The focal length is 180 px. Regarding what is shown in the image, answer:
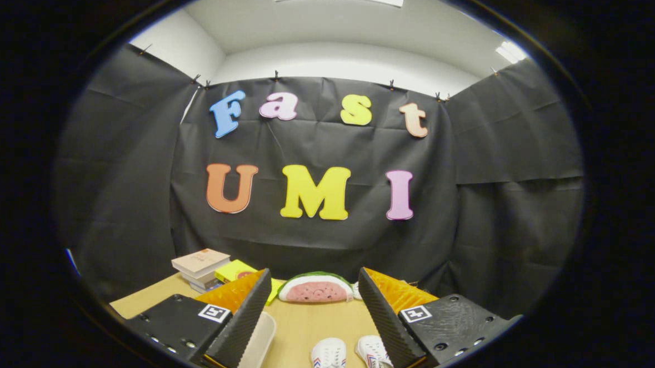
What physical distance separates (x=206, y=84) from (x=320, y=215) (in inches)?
62.77

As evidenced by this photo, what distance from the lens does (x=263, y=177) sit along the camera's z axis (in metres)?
0.946

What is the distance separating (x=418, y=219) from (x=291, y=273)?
2.610 ft

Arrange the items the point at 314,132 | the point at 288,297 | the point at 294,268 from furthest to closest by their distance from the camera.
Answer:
the point at 314,132, the point at 294,268, the point at 288,297

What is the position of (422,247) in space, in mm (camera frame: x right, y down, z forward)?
(565, 420, 885)

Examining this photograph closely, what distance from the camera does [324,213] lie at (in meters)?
0.919

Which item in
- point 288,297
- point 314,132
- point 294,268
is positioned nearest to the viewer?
point 288,297

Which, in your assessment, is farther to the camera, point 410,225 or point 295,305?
point 410,225

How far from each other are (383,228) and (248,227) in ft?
2.402

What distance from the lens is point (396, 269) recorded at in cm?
86.8

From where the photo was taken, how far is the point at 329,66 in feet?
3.610

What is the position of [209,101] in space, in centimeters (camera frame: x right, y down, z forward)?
(-90.9, -75.8, 101.5)

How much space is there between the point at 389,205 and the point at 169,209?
135.4cm

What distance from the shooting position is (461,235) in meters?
0.813

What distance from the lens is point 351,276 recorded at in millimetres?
852

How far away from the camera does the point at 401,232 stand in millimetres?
910

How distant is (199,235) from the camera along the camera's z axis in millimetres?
831

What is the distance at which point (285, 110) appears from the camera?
1.004 metres

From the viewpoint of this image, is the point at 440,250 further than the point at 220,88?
No

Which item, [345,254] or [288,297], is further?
[345,254]

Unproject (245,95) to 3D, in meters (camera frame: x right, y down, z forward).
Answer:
(-0.570, -0.734, 1.024)

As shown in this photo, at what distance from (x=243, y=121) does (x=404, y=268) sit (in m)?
1.437

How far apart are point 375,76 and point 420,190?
3.294ft
